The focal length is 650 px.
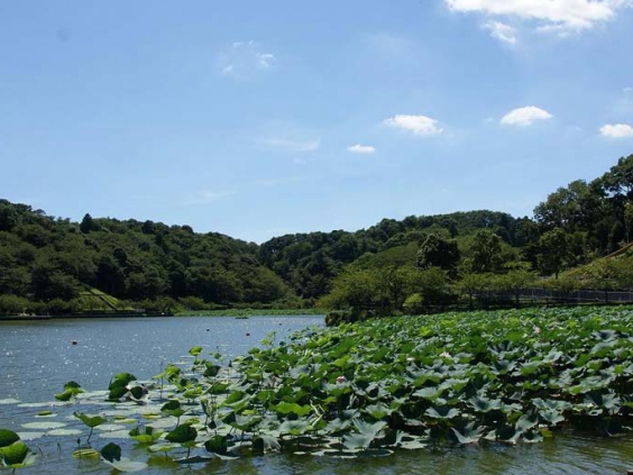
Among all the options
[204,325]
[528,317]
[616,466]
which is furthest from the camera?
[204,325]

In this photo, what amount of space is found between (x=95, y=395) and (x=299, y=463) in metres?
7.43

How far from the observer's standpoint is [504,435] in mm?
9293

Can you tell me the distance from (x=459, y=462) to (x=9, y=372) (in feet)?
57.2

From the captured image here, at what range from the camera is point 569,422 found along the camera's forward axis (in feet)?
36.8

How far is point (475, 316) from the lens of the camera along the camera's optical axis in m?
30.4

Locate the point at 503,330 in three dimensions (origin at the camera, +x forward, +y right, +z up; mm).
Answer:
(16094, 4585, -2291)

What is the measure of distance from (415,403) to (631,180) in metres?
72.2

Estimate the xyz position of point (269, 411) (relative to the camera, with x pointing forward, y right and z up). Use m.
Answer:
(10.59, -0.76, -2.84)

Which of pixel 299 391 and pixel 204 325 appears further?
pixel 204 325

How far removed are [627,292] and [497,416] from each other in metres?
46.5

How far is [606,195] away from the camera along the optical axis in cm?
7693

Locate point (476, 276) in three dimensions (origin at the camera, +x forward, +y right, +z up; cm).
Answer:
(5620, 1370, -338)

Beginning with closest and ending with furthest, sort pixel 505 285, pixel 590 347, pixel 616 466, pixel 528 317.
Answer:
pixel 616 466 < pixel 590 347 < pixel 528 317 < pixel 505 285

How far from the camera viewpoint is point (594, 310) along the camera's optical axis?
1029 inches

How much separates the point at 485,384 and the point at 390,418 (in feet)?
5.28

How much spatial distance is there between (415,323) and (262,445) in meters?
14.7

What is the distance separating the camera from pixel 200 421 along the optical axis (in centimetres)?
1106

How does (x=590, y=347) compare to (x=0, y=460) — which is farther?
(x=590, y=347)

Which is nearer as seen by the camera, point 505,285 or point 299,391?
point 299,391

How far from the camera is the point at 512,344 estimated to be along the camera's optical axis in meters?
12.9

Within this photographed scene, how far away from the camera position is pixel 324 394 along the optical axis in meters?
10.4

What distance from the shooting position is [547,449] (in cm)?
958
